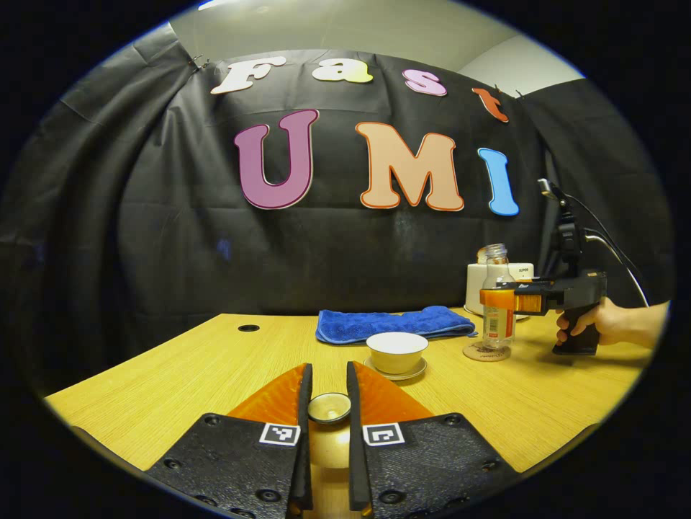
1. distance camera the folded blue towel near (x=393, y=323)
[mm]
About 448 mm.
2. Which one is deeper in the image, the wooden table near (x=180, y=375) or the round coaster near (x=488, y=355)?
The round coaster.
3. What's the depth of pixel (x=482, y=274) in this frame, in mm?
About 555 mm.
4. please estimate depth for pixel (x=370, y=177)
[mm]
About 590 mm.
5. What depth would a depth sensor at the camera report for the white teacup near (x=396, y=351), in mm?
About 266 mm.
